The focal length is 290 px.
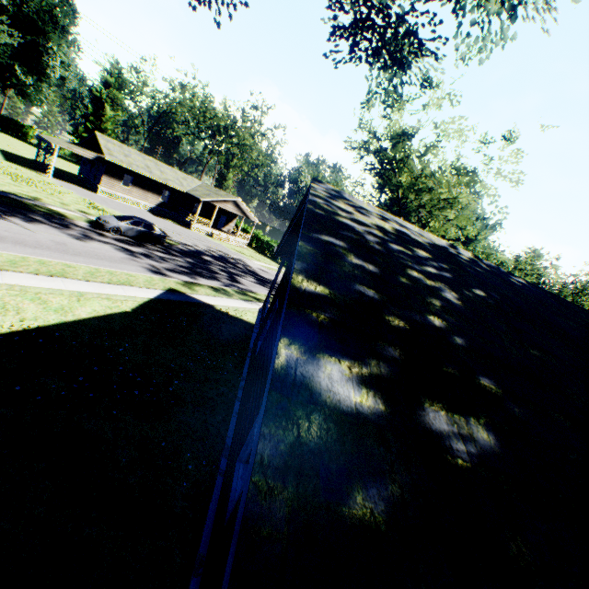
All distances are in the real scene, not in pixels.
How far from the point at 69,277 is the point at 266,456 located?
1477 centimetres

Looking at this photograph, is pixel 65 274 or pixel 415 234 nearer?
pixel 415 234

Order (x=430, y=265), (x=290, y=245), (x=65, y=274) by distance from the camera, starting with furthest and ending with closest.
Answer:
(x=65, y=274) > (x=290, y=245) > (x=430, y=265)

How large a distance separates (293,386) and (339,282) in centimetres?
128

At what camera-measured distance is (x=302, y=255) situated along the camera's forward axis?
2.59 metres

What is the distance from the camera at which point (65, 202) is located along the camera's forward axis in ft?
81.5

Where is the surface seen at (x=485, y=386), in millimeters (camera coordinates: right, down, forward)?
(1358, 651, 2094)

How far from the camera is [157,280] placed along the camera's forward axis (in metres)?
16.6

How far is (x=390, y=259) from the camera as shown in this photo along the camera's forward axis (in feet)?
11.7

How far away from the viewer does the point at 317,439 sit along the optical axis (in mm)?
1195

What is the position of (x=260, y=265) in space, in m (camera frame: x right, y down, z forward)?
(-4.22, -3.64, 37.00)

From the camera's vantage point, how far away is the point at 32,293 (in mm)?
10375

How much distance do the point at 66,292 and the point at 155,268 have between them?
25.0 ft

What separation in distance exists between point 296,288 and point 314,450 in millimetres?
1145

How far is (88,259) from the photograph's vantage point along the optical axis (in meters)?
15.4

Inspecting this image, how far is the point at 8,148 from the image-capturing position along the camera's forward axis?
3988 cm

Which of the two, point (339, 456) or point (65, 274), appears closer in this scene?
point (339, 456)

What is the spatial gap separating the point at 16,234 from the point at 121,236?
8.25 m

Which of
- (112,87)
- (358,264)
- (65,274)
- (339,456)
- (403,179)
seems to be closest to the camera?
(339,456)

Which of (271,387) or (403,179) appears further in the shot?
(403,179)

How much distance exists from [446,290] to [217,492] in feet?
16.4

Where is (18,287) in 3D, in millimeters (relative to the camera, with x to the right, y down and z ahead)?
(-9528, -239, 10180)

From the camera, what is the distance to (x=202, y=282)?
2011 centimetres
